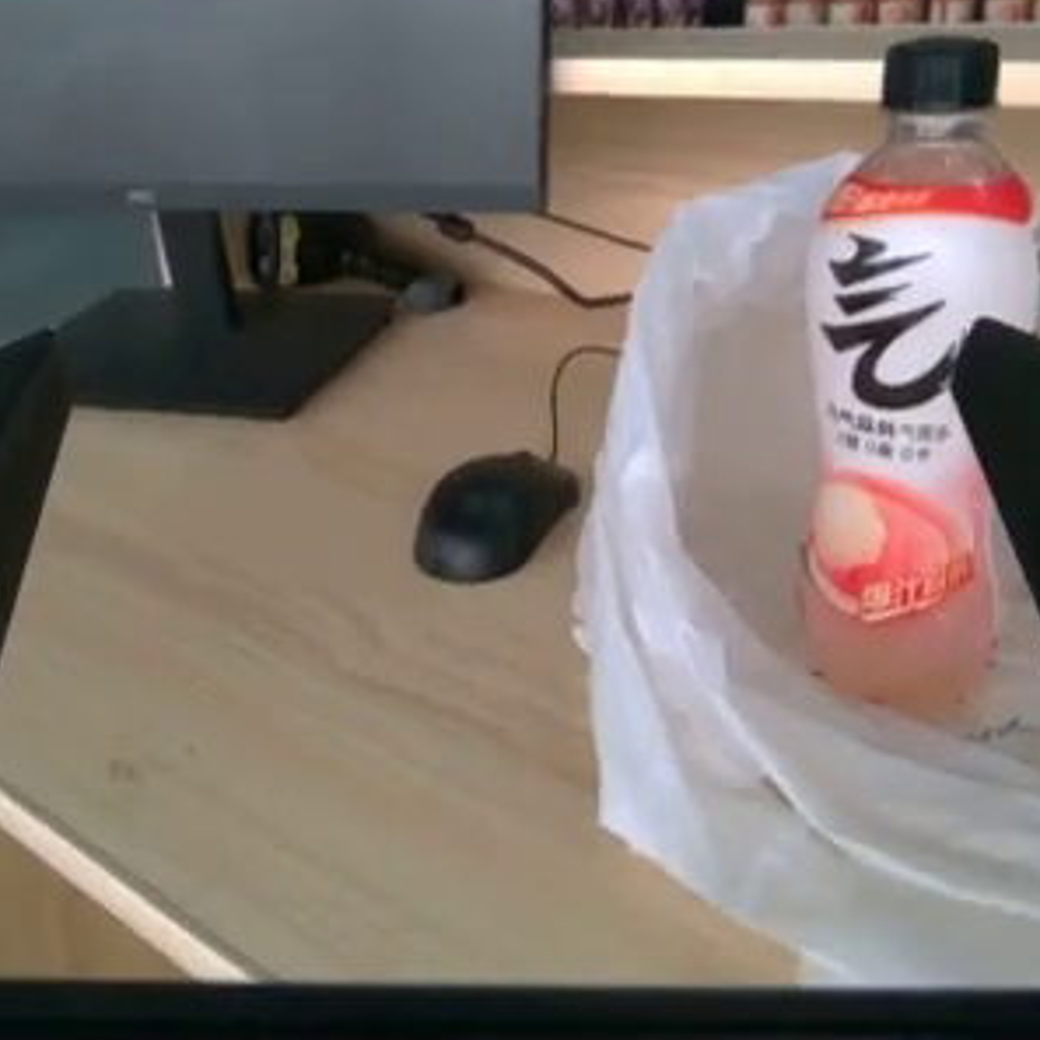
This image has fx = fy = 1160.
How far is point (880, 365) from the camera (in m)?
0.337
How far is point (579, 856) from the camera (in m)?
0.343
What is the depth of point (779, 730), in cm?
32.7
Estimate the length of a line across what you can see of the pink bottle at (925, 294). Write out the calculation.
Physical size ≈ 21.3 cm
Opposite edges: (920, 716), (929, 40)
Apparent size = sqrt((929 - 920)^2 + (716 - 40)^2) = 676 px
